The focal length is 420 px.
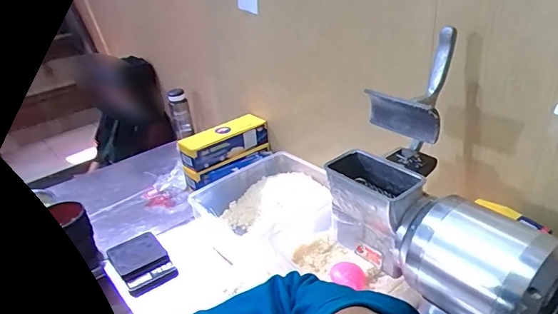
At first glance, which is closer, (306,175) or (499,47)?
(499,47)

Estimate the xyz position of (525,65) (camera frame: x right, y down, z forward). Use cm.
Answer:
(41.3, -15.4, 70.9)

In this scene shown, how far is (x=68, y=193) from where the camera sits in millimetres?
1488

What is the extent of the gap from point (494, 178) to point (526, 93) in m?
0.17

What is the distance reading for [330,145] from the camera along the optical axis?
51.73 inches

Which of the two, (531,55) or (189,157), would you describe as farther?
(189,157)

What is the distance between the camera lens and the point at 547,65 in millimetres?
685

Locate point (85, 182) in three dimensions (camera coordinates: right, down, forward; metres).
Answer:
(-0.702, 0.092, 1.532)

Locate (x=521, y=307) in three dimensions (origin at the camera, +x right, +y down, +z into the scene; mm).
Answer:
(306, 191, 534)

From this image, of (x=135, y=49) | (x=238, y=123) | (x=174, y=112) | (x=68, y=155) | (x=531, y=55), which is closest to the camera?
(x=531, y=55)

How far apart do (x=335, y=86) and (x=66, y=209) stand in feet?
2.63

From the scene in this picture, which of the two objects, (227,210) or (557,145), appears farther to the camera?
(227,210)

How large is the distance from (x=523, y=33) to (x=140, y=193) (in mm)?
1123

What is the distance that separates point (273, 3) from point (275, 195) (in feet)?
1.73

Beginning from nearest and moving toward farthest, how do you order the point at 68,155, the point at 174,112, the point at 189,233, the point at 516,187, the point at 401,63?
the point at 516,187, the point at 401,63, the point at 189,233, the point at 174,112, the point at 68,155

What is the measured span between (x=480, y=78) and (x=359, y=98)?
1.478ft

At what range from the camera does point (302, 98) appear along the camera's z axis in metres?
1.29

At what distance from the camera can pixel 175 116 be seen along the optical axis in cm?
159.9

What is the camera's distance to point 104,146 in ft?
6.22

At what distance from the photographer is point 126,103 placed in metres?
1.92

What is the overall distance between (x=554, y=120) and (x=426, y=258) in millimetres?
323

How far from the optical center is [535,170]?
2.474 feet

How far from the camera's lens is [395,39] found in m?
1.00
